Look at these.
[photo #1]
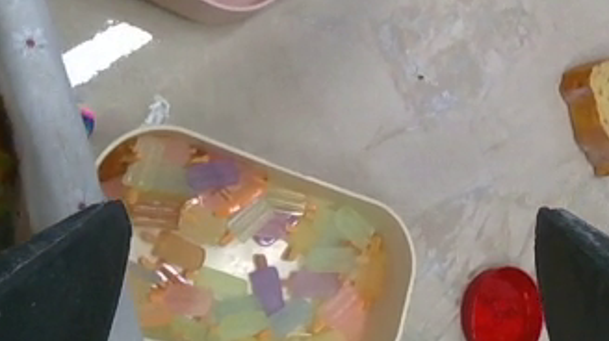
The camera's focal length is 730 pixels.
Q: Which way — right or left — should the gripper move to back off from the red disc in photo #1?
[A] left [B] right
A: A
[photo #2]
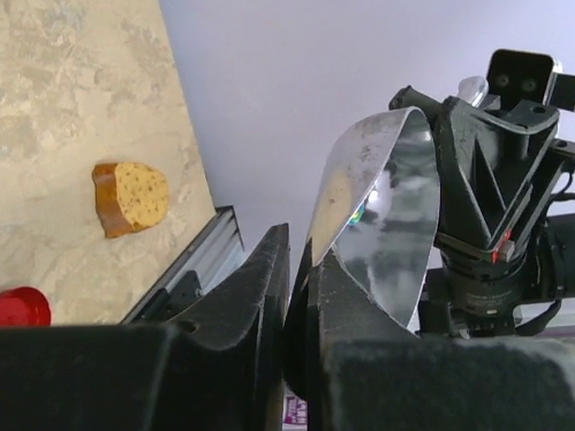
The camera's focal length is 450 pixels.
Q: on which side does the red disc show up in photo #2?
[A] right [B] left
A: B
